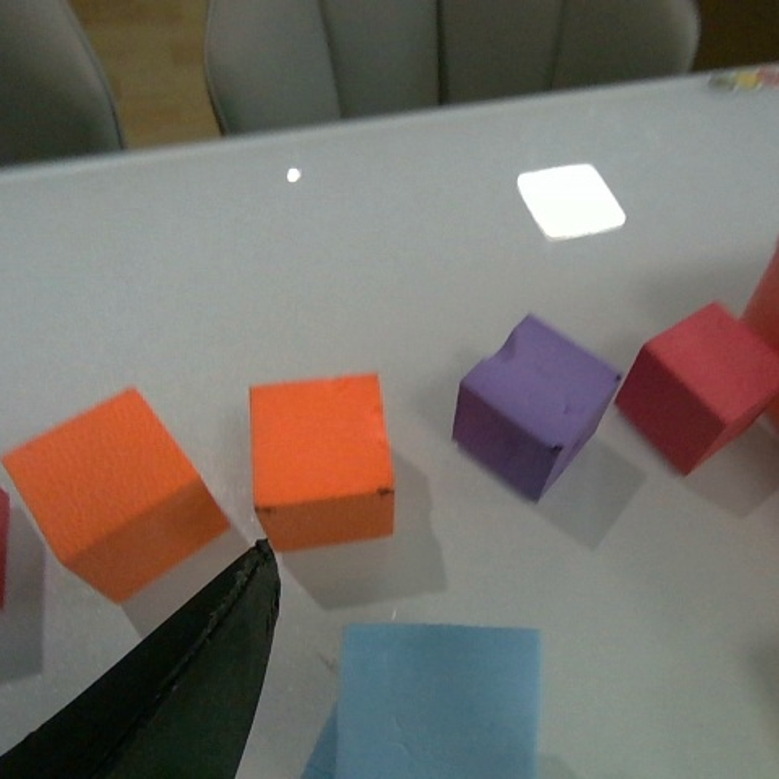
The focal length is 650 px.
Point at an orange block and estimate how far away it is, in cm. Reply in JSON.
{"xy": [323, 461], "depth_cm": 27.9}
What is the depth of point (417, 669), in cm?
18.6
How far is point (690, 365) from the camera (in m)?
0.333
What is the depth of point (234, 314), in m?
0.396
